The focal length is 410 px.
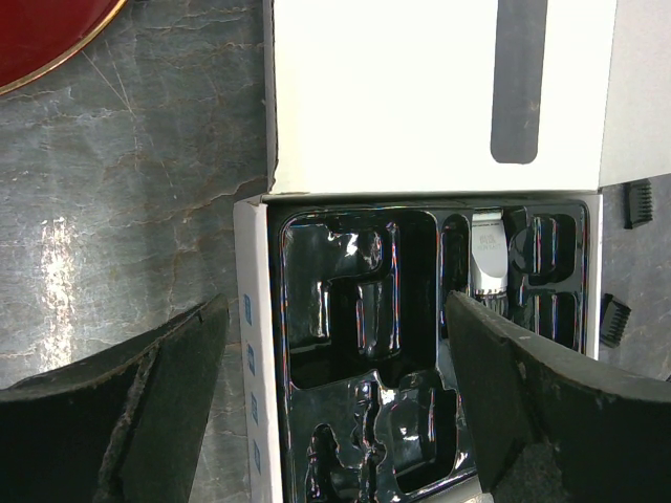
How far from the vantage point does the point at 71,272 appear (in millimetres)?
215

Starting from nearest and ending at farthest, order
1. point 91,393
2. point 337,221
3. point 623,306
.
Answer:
point 91,393 < point 337,221 < point 623,306

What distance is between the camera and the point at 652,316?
1.556 ft

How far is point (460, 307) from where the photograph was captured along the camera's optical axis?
132mm

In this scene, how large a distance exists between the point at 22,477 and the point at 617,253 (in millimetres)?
506

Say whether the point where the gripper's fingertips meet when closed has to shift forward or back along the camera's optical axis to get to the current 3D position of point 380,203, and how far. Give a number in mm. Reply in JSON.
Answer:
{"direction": "forward", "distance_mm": 83}

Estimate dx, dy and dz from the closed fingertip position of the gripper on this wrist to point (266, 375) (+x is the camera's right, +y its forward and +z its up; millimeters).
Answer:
(-35, 54, -42)

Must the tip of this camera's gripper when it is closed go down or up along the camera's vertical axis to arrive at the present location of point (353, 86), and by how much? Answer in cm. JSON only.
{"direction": "up", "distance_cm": 10.2}

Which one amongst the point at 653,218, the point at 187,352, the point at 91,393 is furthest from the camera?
the point at 653,218

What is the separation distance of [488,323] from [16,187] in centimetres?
22.6

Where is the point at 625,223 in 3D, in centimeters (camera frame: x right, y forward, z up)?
(30.3, 43.3, 3.1)

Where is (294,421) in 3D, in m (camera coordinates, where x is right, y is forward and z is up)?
(-0.026, 0.220, -0.091)

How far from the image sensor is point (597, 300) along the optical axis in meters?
0.323

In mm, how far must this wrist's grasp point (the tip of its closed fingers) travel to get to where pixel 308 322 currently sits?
120

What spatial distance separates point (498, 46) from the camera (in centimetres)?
24.7

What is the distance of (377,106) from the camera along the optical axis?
0.702ft

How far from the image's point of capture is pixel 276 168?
19.5cm

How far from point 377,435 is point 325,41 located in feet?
0.725

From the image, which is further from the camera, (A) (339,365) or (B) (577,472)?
(A) (339,365)

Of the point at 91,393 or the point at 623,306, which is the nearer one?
the point at 91,393

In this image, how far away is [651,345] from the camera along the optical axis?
47.8cm

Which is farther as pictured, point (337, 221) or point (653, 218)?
point (653, 218)

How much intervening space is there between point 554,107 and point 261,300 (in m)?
0.233

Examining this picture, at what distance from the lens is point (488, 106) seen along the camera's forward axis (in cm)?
24.9

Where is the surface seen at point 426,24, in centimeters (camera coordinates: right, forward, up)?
(4.6, 22.1, 12.4)

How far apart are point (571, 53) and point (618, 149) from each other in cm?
7.6

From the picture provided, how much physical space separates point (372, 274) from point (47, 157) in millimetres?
197
